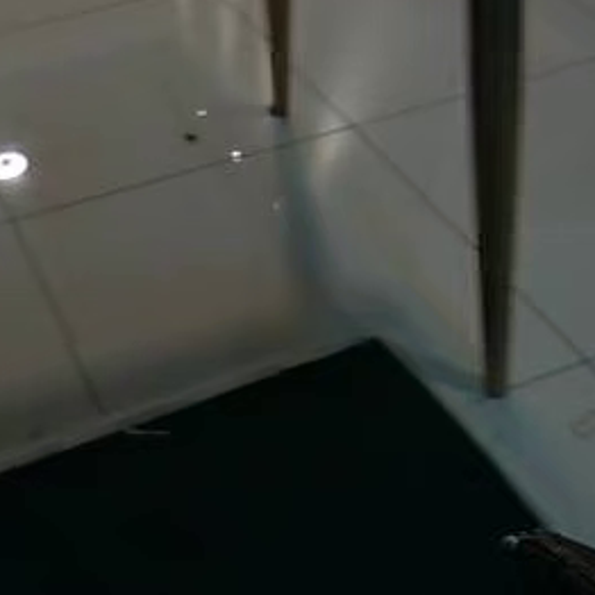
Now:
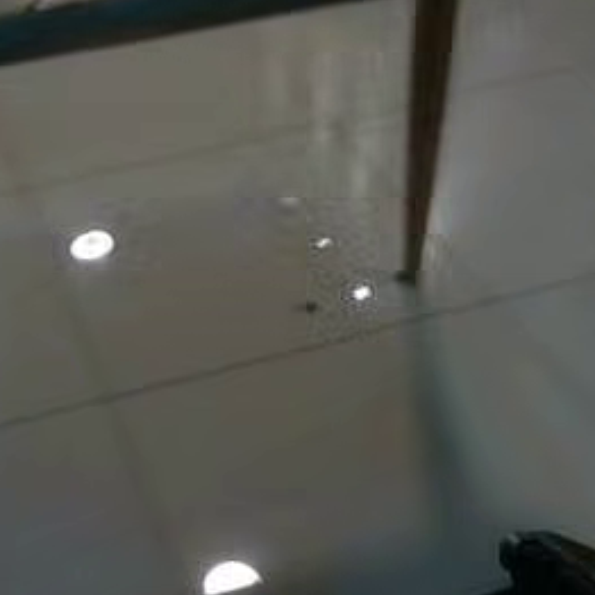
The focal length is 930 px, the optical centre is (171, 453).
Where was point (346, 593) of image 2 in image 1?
[220, 357]
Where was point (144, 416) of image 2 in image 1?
[41, 234]
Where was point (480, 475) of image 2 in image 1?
[336, 261]
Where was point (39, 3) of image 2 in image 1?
out of view
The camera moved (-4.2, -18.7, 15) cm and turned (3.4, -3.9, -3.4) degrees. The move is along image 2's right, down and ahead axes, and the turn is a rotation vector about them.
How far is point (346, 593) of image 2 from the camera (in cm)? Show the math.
Same point in image 1: (220, 357)
Lens distortion: small
With the camera's turn undone = (220, 357) rotated by (-3.4, 3.9, 3.4) degrees = (287, 417)
Disparity in y = 417 - 593 = -176 px
Pixels from centre = 417 - 453 = -36 px
Depth = (focal length * move down - pixels from centre * move ahead) / disparity = (930 * (-18.7) - (-36) * 15) / (-176) = (-17391 - (-540)) / (-176) = -16851 / (-176) = 95.7 cm
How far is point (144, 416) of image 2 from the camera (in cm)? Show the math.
Same point in image 1: (41, 234)
Lens distortion: small
With the camera's turn undone = (41, 234) rotated by (-3.4, 3.9, 3.4) degrees = (118, 287)
Disparity in y = 287 - 416 = -129 px
Pixels from centre = 287 - 453 = -166 px
Depth = (focal length * move down - pixels from centre * move ahead) / disparity = (930 * (-18.7) - (-166) * 15) / (-129) = (-17391 - (-2490)) / (-129) = -14901 / (-129) = 115.5 cm
